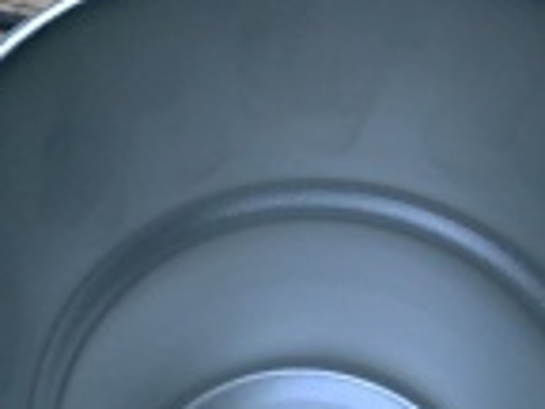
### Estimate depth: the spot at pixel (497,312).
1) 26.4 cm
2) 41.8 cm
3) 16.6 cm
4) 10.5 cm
4

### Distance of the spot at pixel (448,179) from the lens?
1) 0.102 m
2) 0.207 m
1

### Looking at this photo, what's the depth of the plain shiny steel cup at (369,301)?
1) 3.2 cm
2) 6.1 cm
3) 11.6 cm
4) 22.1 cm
3

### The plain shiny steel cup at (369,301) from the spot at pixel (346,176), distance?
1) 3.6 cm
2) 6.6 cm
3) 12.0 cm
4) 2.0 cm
4

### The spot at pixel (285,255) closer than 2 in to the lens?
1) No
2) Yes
1

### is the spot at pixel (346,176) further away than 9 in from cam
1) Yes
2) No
2

